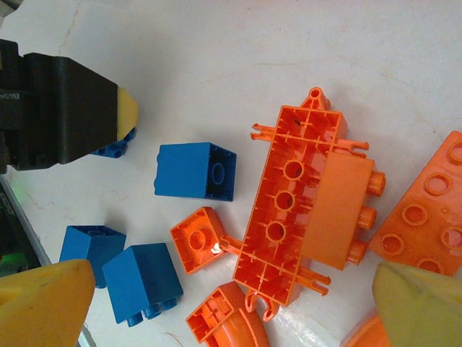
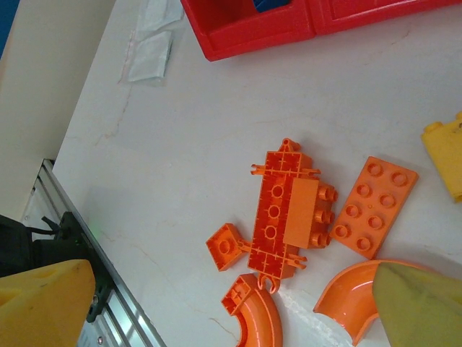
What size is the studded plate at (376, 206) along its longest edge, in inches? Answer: Approx. 2.5 inches
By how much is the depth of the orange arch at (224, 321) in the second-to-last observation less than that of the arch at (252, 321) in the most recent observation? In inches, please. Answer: 2.8 inches
